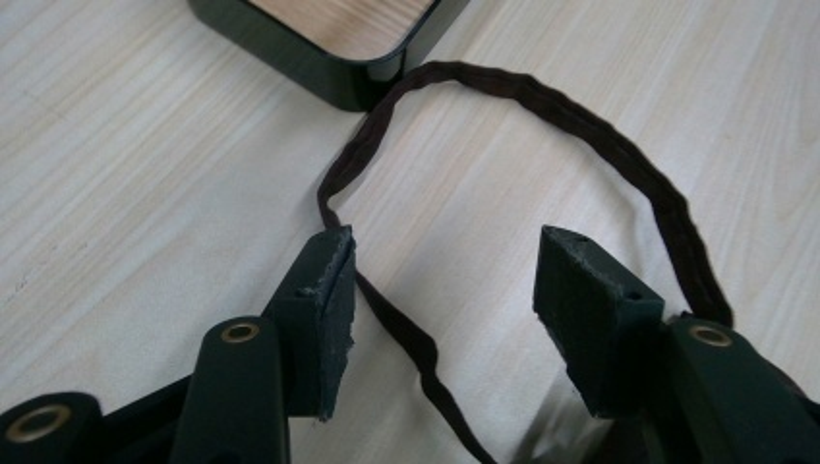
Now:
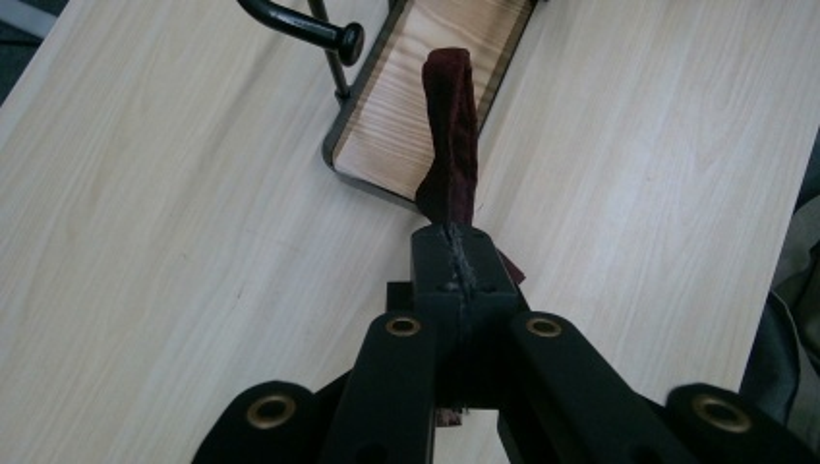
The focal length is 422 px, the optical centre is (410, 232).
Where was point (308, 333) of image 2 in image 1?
[23, 286]
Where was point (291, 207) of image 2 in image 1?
[77, 38]
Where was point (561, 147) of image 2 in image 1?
[594, 58]
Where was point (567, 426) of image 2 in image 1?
on the gripper
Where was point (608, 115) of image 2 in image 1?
[670, 29]
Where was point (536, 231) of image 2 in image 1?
[536, 178]
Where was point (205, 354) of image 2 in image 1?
out of view
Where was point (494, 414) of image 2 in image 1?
out of view
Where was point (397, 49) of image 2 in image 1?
out of view
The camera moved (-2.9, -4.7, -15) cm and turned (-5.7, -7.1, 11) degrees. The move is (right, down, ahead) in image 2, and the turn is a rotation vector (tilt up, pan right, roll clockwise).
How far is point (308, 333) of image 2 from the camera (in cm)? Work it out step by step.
In image 1: (23, 286)
Lens distortion: small
With the camera's turn undone = (23, 286) rotated by (5.7, 7.1, -11) degrees = (125, 301)
Disparity in x = 125 - 308 = -183 px
Pixels from centre = 125 - 410 = -285 px
Depth = (focal length · move right - pixels from centre · move ahead) / disparity = (422 · (-2.9) - (-285) · (-15)) / (-183) = (-1223.8 - 4275) / (-183) = -5498.8 / (-183) = 30.0 cm
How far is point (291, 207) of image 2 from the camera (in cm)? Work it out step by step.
In image 1: (77, 38)
Lens distortion: small
With the camera's turn undone = (77, 38) rotated by (5.7, 7.1, -11) degrees = (111, 66)
Disparity in x = 111 - 291 = -180 px
Pixels from centre = 111 - 410 = -299 px
Depth = (focal length · move right - pixels from centre · move ahead) / disparity = (422 · (-2.9) - (-299) · (-15)) / (-180) = (-1223.8 - 4485) / (-180) = -5708.8 / (-180) = 31.7 cm
